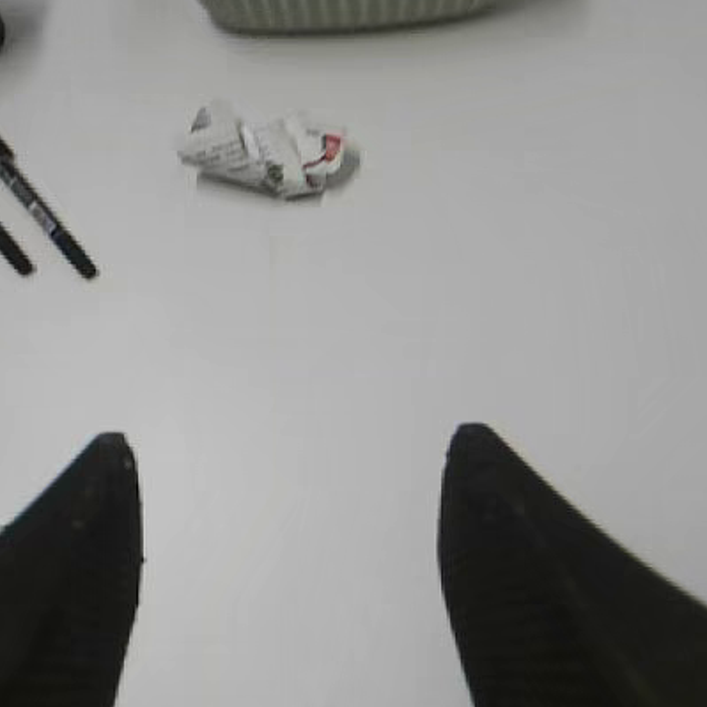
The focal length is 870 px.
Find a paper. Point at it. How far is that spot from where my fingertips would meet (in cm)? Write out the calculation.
Where the fingertips would meet: at (292, 499), depth ≈ 12.1 cm
Paper: at (263, 151), depth ≈ 41.0 cm
Ahead = object depth - fingertip depth = 41.0 - 12.1 = 28.9 cm
Right of the fingertips ≈ -1.7 cm
Down from the fingertips ≈ -10.4 cm
Distance = √(ahead² + right² + down²) = √(28.9² + (-1.7)² + (-10.4)²) = 30.8 cm
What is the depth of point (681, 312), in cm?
36.6
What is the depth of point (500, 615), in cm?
9.5
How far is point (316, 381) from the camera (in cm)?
36.5
